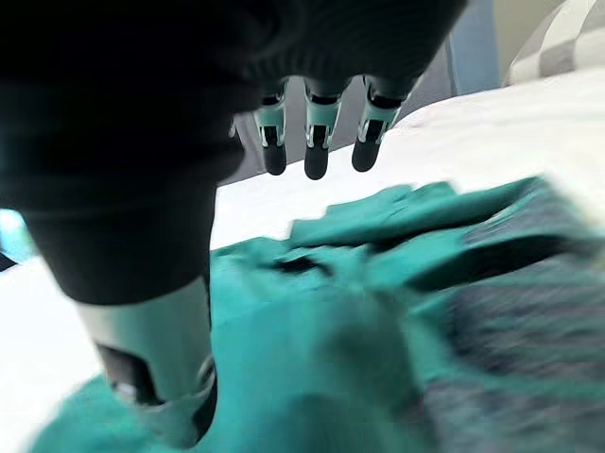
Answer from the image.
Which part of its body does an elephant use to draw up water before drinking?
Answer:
An elephant uses its trunk to draw up water before drinking.
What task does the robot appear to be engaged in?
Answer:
Handling a piece of cloth
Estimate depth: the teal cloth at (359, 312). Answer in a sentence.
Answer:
The teal cloth at (359, 312) appears at a camera distance of 154 millimeters.
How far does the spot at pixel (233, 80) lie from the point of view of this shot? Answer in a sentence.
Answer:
The spot at pixel (233, 80) appears at a camera distance of 53 millimeters.
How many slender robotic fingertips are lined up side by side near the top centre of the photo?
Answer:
Three
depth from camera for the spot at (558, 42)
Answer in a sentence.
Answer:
The spot at (558, 42) lies at roughly 702 millimeters from the camera.
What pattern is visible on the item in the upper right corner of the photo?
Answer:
Light and grey checks or stripes
